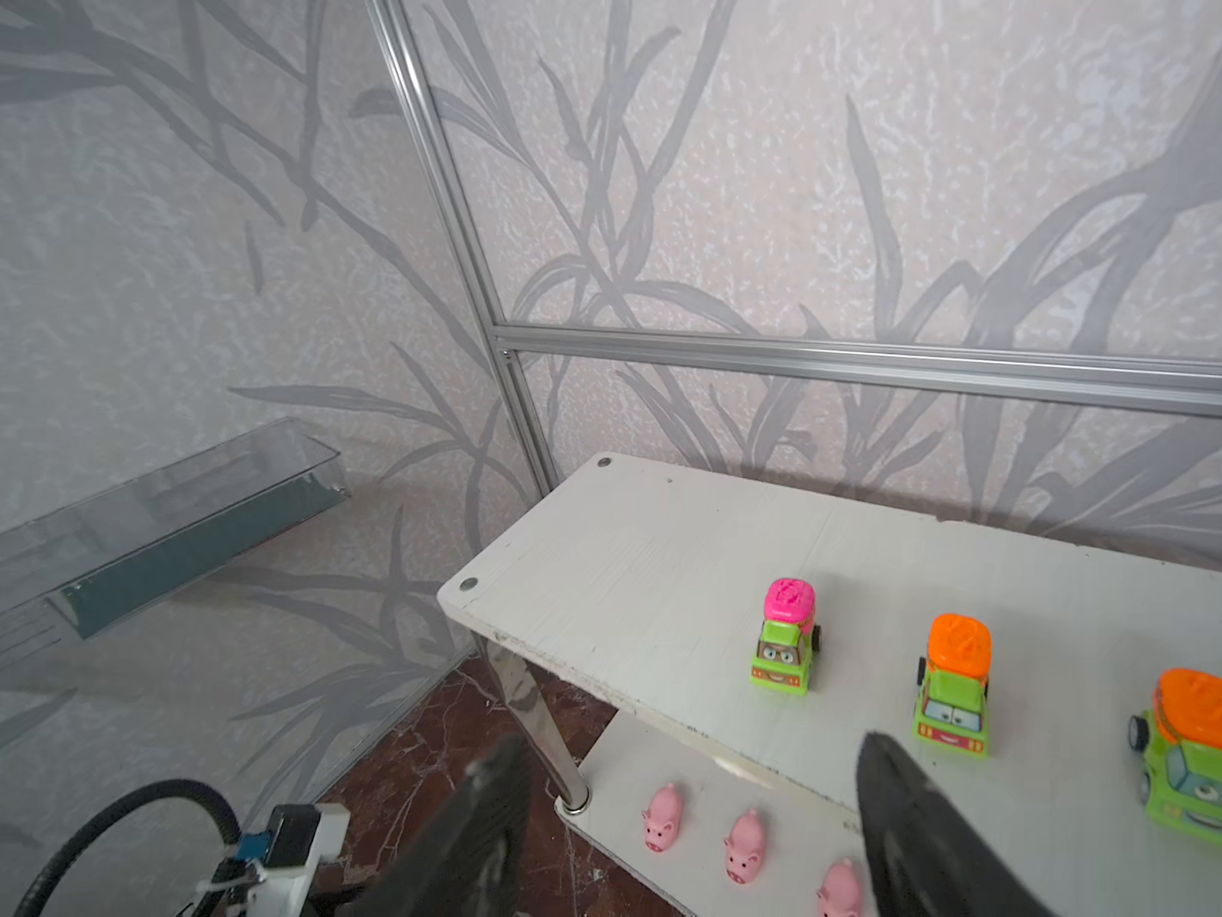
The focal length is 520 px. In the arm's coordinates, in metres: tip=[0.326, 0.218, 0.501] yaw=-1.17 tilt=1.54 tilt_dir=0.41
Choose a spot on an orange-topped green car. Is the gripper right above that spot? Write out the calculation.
Orange-topped green car: pixel (1192, 737)
Where the gripper would land: below the picture
Error right in the picture ≈ 0.170 m
Error up in the picture ≈ 0.060 m
Picture right, in the arm's axes = (cos(yaw), sin(yaw)) = (cos(-1.17), sin(-1.17)) = (0.390, -0.921)
Picture up, in the arm's axes = (-sin(yaw), cos(yaw)) = (0.921, 0.390)
Move = error right · picture right + error up · picture up = 0.170 · (0.390, -0.921) + 0.060 · (0.921, 0.390) = (0.122, -0.133) m
Target = tip + move = (0.326, 0.218) + (0.122, -0.133) = (0.448, 0.085) m
Length of the move = √(0.122² + (-0.133)²) = 0.180 m
Lined up (within 0.02 m)? 0.180 ≥ 0.02, so no
